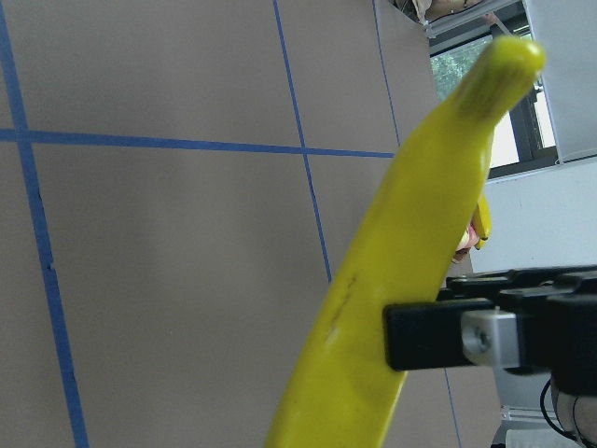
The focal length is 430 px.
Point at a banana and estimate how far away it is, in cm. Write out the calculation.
Position in the image: (340, 396)
Endpoints: (359, 227), (447, 265)
Size in the image = sqrt((447 - 359)**2 + (265 - 227)**2) = 96 px
Real size ~ 3.2 cm
Depth = focal length * real size / size in the image = 430 * 3.2 / 96 = 14.3 cm
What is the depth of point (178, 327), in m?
0.421
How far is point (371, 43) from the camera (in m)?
0.947
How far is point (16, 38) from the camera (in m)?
0.340
